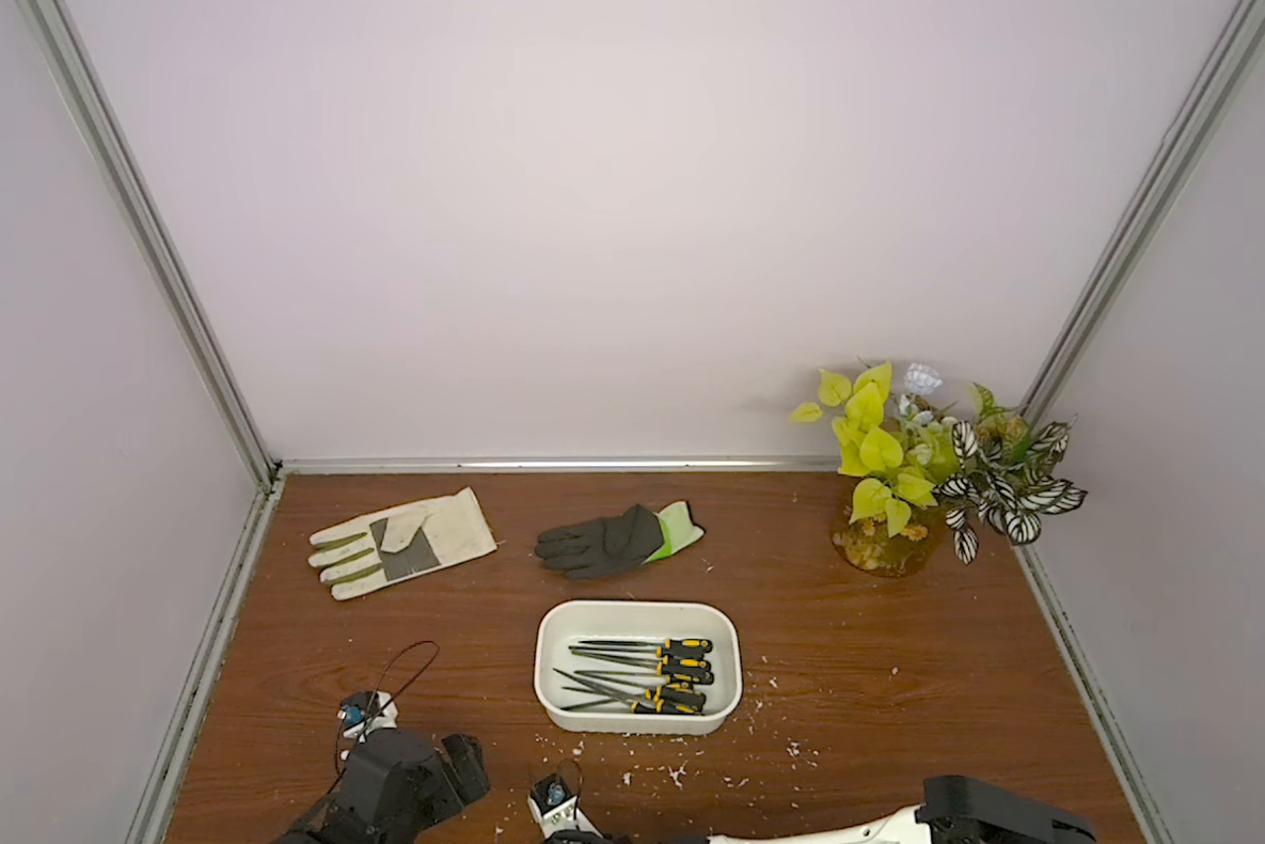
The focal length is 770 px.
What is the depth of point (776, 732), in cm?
95.2
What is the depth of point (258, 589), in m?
1.119
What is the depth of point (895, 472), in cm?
93.6
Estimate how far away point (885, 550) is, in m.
1.100
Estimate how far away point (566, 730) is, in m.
0.942
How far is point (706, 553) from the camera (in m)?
1.136
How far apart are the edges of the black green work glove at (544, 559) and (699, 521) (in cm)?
24.2
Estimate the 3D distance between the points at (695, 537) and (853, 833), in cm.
65.6
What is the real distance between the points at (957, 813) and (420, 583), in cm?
79.5
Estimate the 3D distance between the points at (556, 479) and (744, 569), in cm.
33.1
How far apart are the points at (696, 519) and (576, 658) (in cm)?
29.8
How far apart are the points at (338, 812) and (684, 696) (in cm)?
45.1
